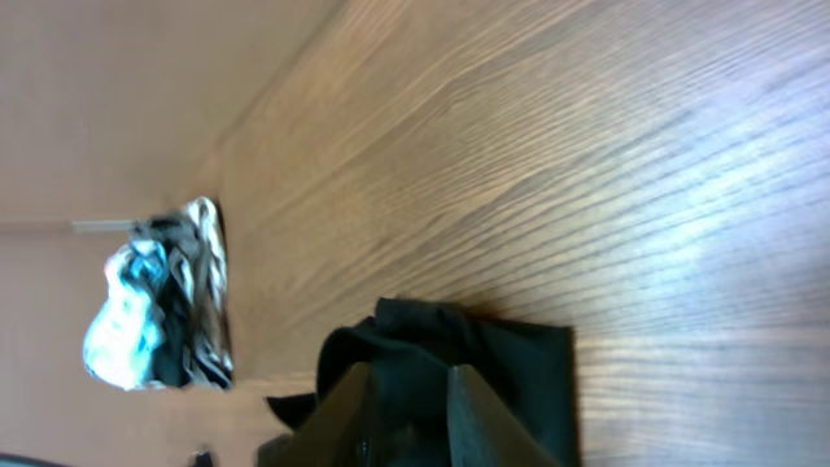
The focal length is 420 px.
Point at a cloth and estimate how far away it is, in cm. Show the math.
Pixel: (157, 344)
Edges: (155, 217), (157, 386)
Size in pixels = √((157 - 155)² + (386 - 217)²) = 169 px
Real size ≈ 25.6 cm
Depth = focal length · real size / size in pixels = 420 · 25.6 / 169 = 63.6 cm
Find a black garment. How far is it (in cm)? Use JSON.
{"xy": [419, 339], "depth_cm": 33.5}
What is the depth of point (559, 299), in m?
0.30
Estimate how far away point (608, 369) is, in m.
0.27
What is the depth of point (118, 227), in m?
0.94
